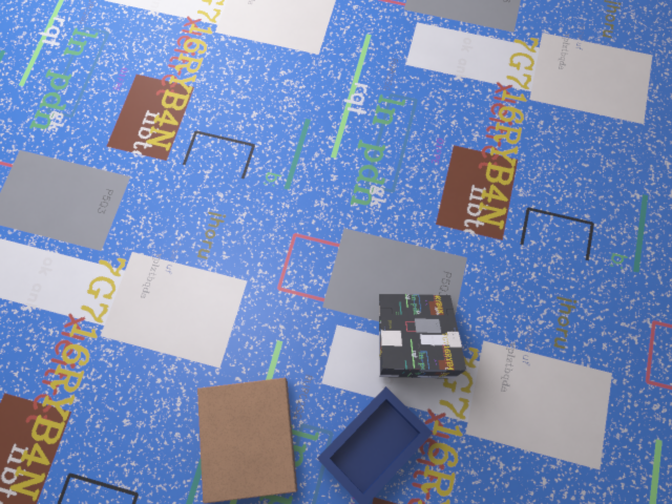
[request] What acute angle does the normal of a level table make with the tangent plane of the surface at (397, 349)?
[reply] roughly 50 degrees
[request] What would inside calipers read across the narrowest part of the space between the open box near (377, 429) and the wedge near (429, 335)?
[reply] roughly 0.4 inches
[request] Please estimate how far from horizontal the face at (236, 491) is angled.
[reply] roughly 0 degrees
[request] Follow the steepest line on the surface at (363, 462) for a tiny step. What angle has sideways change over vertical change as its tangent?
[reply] roughly 90 degrees
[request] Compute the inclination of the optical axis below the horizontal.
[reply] roughly 72 degrees
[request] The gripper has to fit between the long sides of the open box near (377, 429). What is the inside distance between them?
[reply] roughly 1.8 inches
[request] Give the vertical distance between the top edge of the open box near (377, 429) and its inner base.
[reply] roughly 0.7 inches
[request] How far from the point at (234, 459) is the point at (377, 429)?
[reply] roughly 5.5 inches
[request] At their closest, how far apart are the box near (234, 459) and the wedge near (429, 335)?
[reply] roughly 3.7 inches
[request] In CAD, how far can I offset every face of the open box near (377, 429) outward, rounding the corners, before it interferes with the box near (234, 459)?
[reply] roughly 0.9 inches
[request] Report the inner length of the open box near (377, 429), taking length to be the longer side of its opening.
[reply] roughly 3.0 inches
